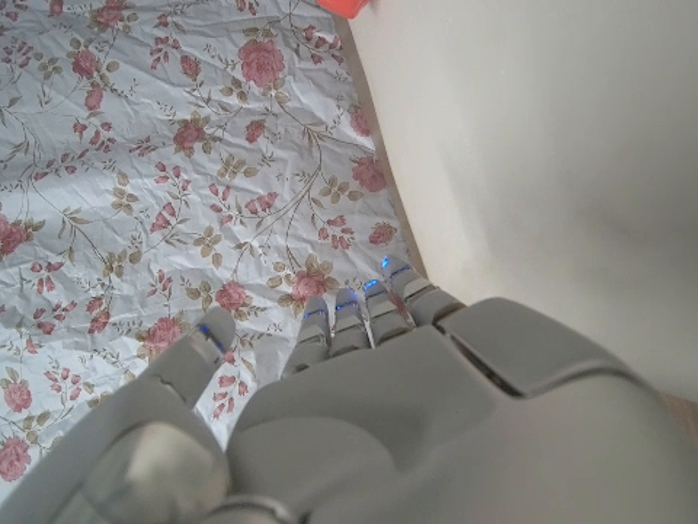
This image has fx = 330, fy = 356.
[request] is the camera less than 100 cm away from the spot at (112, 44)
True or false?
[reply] true
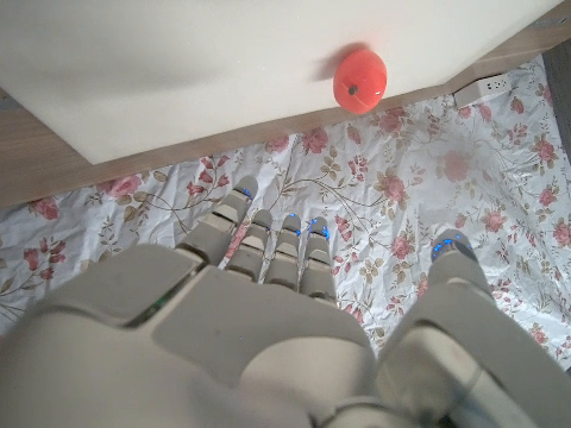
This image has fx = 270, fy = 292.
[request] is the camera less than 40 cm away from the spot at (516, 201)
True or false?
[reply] false
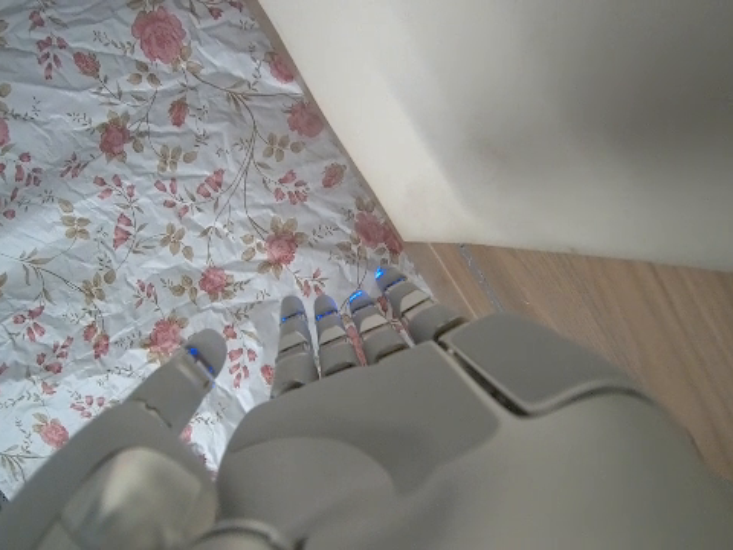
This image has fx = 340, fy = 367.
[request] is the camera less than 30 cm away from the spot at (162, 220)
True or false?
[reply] false
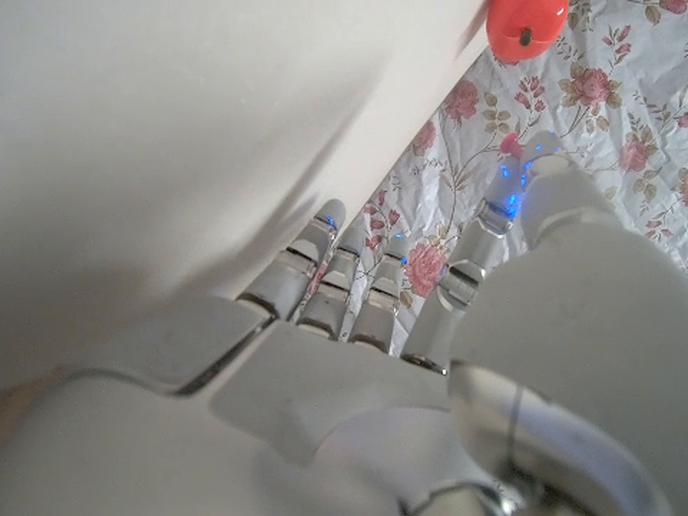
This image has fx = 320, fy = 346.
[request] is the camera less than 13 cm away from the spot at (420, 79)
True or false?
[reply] false
